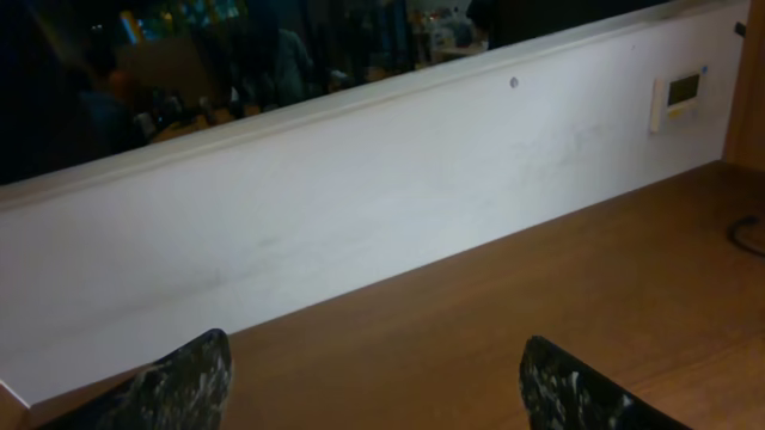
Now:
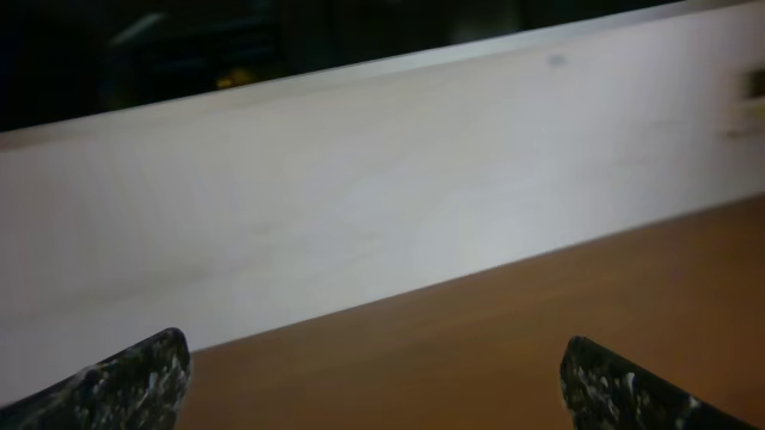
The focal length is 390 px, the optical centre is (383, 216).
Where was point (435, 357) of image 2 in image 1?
[410, 345]
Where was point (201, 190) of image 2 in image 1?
[205, 216]
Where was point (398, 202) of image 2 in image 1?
[376, 211]
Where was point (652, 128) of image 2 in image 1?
[590, 132]
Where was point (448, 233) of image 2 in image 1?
[418, 231]
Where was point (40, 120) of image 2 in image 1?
[44, 163]
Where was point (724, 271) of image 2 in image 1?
[625, 265]
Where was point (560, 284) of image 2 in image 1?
[505, 274]
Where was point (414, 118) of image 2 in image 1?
[388, 141]
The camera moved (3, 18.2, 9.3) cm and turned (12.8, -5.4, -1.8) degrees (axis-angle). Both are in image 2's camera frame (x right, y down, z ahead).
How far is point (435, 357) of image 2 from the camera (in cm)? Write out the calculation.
Same point in image 1: (410, 345)
Lens distortion: small
Without the rotation = (410, 345) rotated by (-12.8, 5.4, 1.8) degrees = (446, 455)
Disparity in y = 455 − 357 = 98 px
Pixels from centre = 455 − 216 = 239 px
Depth = (focal length × move down − pixels from centre × move ahead) ÷ disparity = (390 × 18.2 − 239 × 9.3) ÷ 98 = (7098 − 2222.7) ÷ 98 = 4875.3 ÷ 98 = 49.7 cm
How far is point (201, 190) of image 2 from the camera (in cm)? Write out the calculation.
Same point in image 1: (205, 216)
Lens distortion: small
Without the rotation = (205, 216) rotated by (-12.8, 5.4, 1.8) degrees = (243, 298)
Disparity in y = 298 − 190 = 108 px
Pixels from centre = 298 − 216 = 82 px
Depth = (focal length × move down − pixels from centre × move ahead) ÷ disparity = (390 × 18.2 − 82 × 9.3) ÷ 108 = (7098 − 762.6) ÷ 108 = 6335.4 ÷ 108 = 58.7 cm
